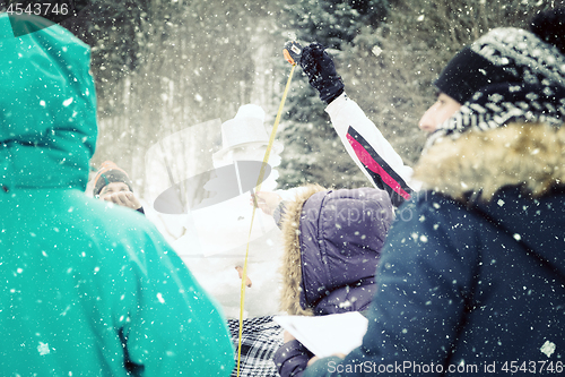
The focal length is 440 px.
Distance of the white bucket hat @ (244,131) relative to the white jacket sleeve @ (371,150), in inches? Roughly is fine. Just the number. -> 38
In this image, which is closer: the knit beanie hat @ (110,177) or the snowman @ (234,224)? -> knit beanie hat
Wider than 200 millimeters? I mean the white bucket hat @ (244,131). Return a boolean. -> True
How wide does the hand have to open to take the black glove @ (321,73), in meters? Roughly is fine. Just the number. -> 0.12
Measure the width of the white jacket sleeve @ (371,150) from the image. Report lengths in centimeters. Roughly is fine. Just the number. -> 15
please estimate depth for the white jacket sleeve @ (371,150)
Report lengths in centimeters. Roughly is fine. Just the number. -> 174
